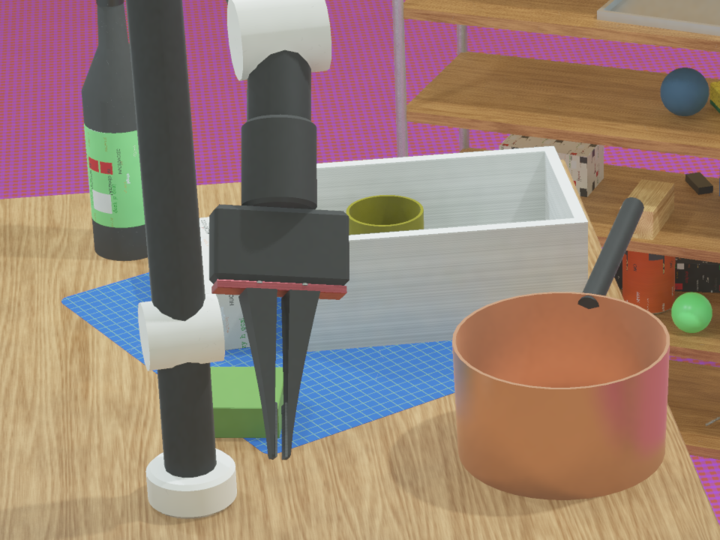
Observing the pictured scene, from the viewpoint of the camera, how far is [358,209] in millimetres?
2915

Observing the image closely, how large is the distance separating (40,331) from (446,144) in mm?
2181

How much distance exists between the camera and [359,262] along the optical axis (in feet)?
9.127

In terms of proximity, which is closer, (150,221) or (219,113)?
(150,221)

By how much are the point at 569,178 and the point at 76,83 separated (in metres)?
2.284

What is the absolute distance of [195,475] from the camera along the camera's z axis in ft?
8.269

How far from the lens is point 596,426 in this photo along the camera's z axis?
8.203ft

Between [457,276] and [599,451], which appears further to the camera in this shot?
[457,276]

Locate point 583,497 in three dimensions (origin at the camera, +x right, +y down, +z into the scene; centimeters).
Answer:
(20.3, 20.6, 253.1)

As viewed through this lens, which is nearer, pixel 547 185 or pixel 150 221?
pixel 150 221

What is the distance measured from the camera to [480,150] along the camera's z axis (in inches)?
162.78

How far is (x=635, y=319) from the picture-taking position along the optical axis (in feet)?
8.628

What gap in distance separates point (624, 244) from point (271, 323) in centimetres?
77.0

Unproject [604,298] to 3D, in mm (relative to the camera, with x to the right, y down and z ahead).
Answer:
(232, 27, 2646)

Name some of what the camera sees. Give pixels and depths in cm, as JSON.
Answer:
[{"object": "bottle", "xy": [113, 142], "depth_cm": 297.3}]

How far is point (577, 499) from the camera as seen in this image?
2.531 meters

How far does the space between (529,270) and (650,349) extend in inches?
8.87

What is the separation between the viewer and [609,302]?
264.5cm
